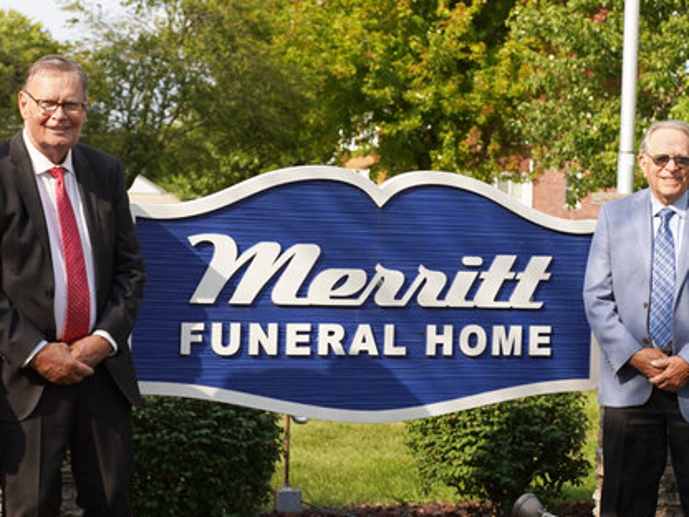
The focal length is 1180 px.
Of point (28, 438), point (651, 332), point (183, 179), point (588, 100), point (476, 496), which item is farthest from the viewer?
point (183, 179)

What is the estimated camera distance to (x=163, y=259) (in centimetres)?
474

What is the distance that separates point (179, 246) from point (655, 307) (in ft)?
6.41

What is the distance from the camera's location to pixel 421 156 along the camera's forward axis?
25.1 m

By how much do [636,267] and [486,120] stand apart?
18870 mm

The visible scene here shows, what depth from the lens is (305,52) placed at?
25805mm

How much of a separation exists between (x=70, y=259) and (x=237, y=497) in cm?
179

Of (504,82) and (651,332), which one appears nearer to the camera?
(651,332)

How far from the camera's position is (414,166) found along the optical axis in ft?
82.9

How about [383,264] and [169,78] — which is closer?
[383,264]

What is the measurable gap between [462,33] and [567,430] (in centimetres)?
1708

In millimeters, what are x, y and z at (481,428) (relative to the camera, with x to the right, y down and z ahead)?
(738, 918, 6325)

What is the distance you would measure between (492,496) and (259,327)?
2197mm

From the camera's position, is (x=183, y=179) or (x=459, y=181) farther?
(x=183, y=179)

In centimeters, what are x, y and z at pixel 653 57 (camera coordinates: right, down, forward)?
(452, -294, 1720)

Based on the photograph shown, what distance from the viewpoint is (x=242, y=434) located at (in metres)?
5.49

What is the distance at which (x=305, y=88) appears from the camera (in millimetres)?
26965

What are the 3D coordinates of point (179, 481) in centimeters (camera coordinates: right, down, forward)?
(-75, 101, 533)

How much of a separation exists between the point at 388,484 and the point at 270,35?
73.3 feet

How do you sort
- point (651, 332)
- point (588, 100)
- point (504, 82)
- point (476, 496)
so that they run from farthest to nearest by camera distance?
point (504, 82)
point (588, 100)
point (476, 496)
point (651, 332)

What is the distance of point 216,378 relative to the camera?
15.9 ft

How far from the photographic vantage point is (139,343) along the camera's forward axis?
472 cm

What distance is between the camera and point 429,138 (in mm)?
24841
